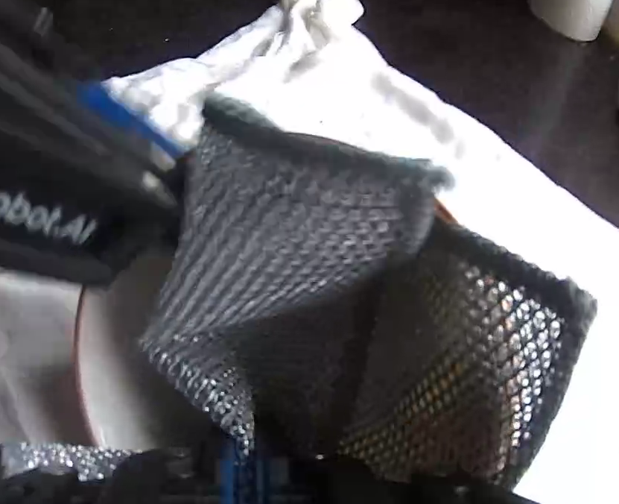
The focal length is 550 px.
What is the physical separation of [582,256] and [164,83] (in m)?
0.22

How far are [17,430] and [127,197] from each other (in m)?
0.14

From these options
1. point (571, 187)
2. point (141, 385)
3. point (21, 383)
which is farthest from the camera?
point (571, 187)

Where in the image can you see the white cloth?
(585, 368)

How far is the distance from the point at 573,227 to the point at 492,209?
44 millimetres

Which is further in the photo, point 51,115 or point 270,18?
point 270,18

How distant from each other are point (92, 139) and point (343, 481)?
0.06 meters

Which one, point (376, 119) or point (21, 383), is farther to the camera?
point (376, 119)

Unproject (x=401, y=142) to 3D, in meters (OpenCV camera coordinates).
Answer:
(0.046, -0.055, 0.273)

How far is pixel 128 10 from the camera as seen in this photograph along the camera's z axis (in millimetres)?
325

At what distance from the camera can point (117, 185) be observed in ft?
0.21

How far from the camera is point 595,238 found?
9.87 inches

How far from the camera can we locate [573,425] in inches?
7.50

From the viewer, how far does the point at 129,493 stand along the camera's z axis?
0.07 m

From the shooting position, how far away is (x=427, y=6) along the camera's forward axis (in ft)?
1.26

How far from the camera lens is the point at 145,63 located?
28.9 centimetres

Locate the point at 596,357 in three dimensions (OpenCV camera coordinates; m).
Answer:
(0.123, 0.042, 0.211)

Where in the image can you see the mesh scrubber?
(281,247)

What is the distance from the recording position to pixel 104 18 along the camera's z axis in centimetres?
31.7
